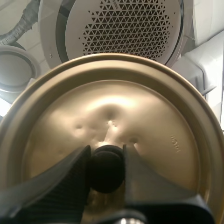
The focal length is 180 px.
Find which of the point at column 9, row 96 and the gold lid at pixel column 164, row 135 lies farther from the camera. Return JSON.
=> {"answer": "point at column 9, row 96"}
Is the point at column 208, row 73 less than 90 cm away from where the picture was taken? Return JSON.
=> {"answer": false}
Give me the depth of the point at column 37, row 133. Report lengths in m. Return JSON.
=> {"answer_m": 0.156}
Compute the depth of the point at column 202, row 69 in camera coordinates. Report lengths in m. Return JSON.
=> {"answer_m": 1.767}
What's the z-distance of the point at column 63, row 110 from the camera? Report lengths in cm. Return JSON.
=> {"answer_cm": 15.7}
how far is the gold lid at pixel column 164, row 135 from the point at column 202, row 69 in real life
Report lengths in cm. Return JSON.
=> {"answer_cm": 190.0}
